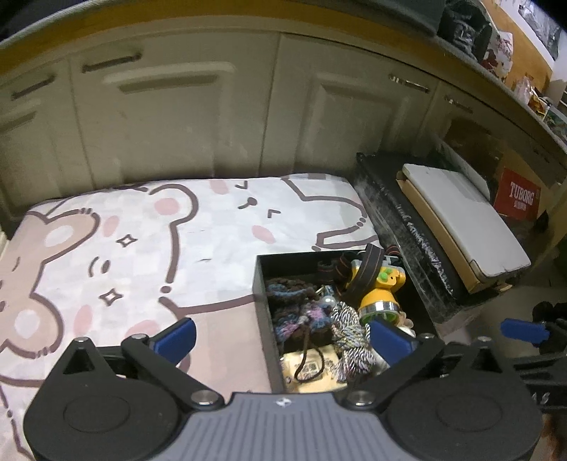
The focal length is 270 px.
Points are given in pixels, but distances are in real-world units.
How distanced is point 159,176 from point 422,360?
52.3 cm

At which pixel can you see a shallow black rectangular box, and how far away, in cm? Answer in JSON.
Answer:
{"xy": [261, 301], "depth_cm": 27.0}

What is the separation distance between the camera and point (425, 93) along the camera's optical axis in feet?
1.356

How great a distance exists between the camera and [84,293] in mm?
292

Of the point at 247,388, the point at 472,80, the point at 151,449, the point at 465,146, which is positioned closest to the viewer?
the point at 151,449

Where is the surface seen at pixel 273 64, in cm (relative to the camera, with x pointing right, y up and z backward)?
(-1.6, 31.7, -34.4)

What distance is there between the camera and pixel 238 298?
13.17 inches

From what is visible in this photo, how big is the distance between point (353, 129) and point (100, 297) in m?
0.528

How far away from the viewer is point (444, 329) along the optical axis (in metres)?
0.370

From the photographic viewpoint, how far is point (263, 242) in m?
0.402

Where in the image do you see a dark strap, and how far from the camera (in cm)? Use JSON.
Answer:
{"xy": [365, 273], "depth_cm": 28.8}

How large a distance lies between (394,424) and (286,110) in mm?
480

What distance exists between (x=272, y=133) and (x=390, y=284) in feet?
1.120

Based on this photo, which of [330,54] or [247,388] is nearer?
[247,388]

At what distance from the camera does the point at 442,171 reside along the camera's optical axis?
43.9 centimetres

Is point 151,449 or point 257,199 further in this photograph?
point 257,199

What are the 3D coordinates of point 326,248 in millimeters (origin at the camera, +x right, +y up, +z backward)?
(67, 19, -415)

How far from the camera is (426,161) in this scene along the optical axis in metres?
0.549

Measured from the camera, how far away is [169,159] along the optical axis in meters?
0.442
